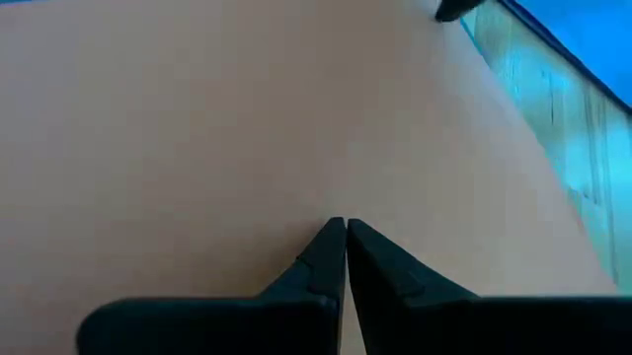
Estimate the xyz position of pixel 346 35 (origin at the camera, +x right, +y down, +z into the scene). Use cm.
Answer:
(1.1, -5.7, 12.5)

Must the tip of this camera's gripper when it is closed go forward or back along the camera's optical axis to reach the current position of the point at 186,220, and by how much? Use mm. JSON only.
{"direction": "back", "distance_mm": 23}

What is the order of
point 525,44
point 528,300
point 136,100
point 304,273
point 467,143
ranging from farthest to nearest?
point 525,44, point 467,143, point 136,100, point 304,273, point 528,300

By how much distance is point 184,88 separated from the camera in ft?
0.30

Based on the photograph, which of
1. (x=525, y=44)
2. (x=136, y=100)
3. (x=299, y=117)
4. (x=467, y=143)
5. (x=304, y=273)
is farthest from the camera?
(x=525, y=44)

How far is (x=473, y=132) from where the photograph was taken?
0.475ft

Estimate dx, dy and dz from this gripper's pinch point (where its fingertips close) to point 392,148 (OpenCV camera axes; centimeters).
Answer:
(1.8, -3.1, 1.2)

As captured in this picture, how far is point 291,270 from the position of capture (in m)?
0.07

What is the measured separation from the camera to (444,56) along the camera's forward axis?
14.8cm

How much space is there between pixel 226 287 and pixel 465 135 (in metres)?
0.12

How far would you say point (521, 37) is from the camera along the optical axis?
0.614ft

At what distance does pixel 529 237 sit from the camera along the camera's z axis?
5.99 inches

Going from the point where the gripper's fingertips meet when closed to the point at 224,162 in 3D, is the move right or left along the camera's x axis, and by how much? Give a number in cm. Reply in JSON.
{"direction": "left", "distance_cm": 3.8}

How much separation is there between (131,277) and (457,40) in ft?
0.55

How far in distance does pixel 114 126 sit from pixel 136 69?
0.02m

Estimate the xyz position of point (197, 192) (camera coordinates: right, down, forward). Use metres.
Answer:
(-0.034, 0.003, 0.089)

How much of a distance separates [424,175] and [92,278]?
0.11 meters

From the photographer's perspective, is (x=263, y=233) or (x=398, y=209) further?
(x=398, y=209)

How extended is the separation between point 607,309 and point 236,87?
9.7 cm

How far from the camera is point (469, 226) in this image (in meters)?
0.13

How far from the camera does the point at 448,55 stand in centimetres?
15.0

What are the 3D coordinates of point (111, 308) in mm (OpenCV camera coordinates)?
(-22, 14, 34)

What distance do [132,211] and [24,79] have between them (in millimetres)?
41

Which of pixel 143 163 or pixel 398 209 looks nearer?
pixel 143 163

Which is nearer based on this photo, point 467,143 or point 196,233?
point 196,233

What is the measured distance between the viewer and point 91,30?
0.09m

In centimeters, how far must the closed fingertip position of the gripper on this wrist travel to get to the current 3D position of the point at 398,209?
2.2
